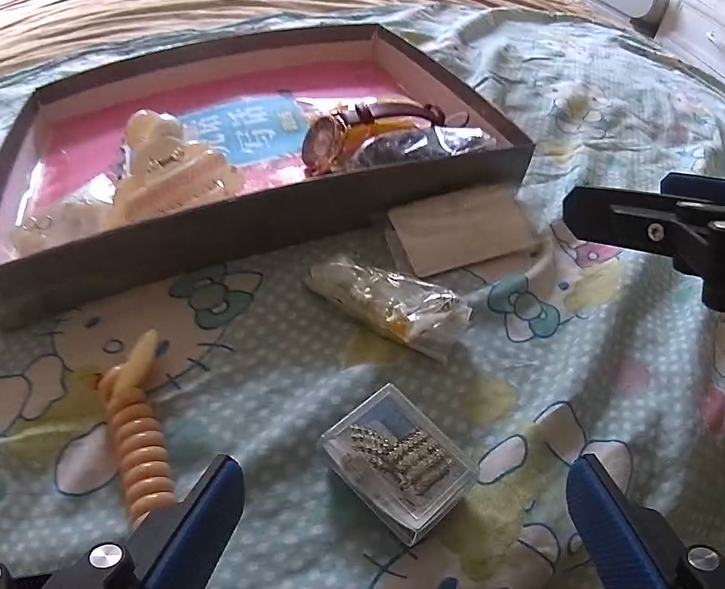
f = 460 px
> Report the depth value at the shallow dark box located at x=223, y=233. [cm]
20.0 cm
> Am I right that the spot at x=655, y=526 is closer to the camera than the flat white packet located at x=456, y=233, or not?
yep
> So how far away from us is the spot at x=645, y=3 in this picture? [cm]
115.5 cm
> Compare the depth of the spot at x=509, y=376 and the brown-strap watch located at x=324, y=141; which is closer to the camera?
the spot at x=509, y=376
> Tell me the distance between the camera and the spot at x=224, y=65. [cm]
34.4 cm
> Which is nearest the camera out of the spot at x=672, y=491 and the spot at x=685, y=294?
the spot at x=672, y=491
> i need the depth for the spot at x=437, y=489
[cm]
13.2 cm
